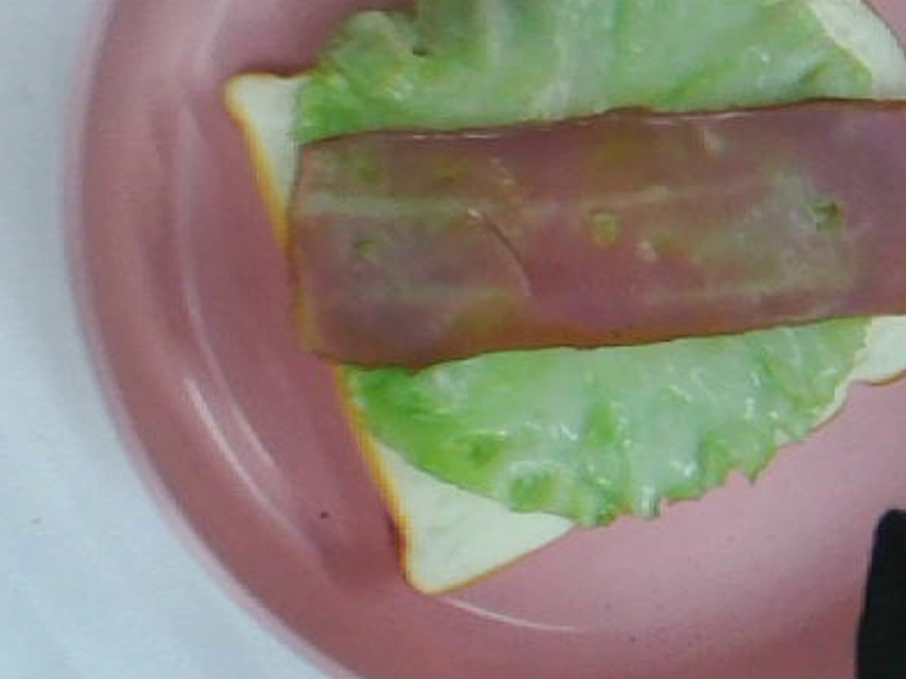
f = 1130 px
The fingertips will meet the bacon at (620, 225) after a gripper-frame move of 0.041 m right, 0.010 m up and 0.101 m forward.
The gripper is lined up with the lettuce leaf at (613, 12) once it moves 0.041 m right and 0.047 m up.
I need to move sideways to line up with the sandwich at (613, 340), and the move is 0.041 m right.
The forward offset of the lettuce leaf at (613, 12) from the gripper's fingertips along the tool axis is 0.118 m.
